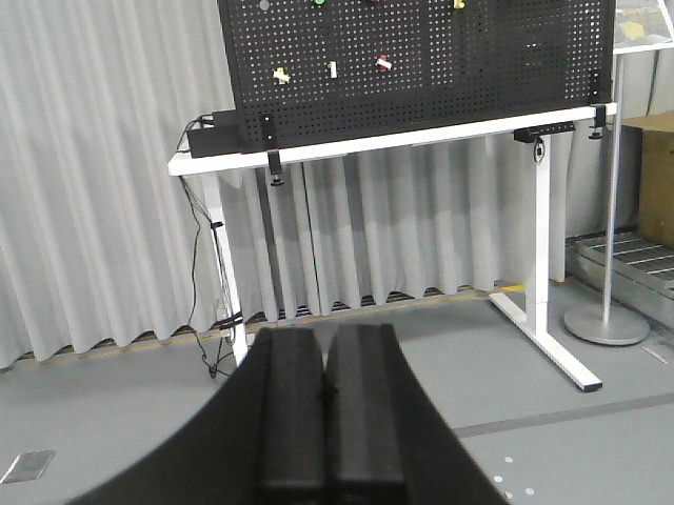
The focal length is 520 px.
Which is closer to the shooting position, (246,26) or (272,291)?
(246,26)

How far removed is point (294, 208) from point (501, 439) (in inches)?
42.64

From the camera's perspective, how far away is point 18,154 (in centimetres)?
186.5

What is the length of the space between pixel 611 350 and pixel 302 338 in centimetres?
193.1

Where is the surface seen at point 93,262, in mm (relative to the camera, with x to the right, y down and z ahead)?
(-887, 121, 2004)

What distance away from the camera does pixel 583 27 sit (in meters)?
1.325

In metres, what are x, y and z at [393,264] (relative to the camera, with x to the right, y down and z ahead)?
(0.288, 0.143, 2.205)

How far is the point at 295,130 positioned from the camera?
50.48 inches

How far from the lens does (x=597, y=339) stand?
1.801 metres

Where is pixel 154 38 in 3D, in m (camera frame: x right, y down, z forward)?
(-0.600, -0.677, 1.838)

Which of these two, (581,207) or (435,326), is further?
(581,207)

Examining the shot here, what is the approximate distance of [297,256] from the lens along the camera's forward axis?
2.113 m

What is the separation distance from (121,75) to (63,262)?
733 millimetres

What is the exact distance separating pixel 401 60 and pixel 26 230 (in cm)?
152.7

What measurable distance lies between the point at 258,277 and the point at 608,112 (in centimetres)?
135.0

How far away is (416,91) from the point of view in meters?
1.297

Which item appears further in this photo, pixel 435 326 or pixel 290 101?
pixel 435 326

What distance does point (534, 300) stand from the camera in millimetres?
1814

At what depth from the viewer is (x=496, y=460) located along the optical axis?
1.348 metres

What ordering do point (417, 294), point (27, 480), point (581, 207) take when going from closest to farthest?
point (27, 480)
point (417, 294)
point (581, 207)

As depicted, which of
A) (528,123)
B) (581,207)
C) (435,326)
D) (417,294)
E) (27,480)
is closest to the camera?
(528,123)

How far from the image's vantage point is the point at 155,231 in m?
2.036

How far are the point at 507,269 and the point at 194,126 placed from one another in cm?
148.0
